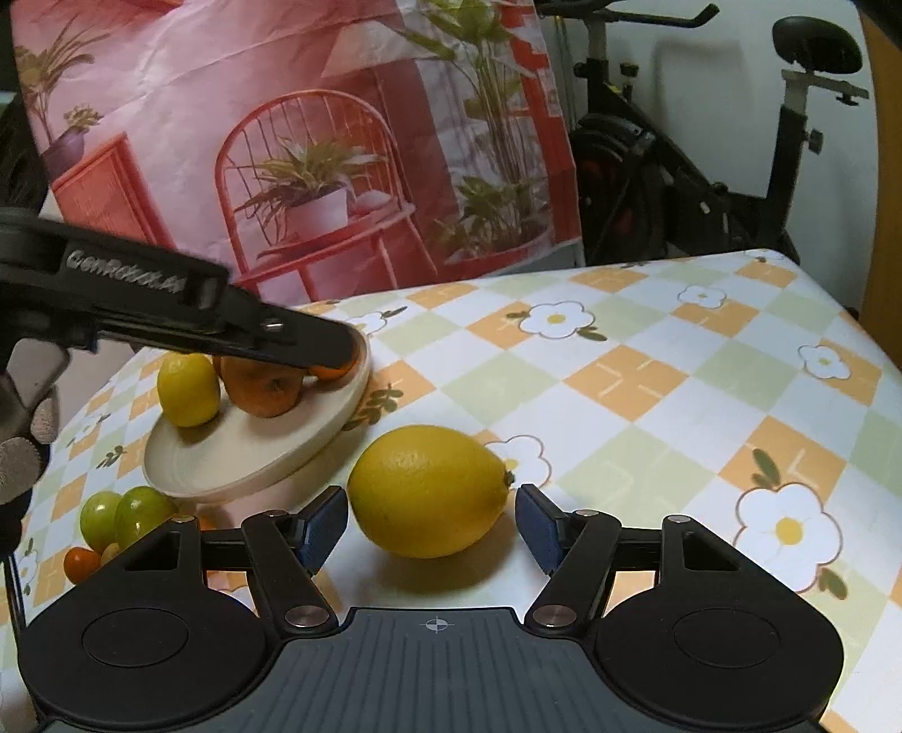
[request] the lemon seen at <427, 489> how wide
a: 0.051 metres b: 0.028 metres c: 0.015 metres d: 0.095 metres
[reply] a
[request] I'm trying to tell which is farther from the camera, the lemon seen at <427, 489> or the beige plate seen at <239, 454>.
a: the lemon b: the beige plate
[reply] b
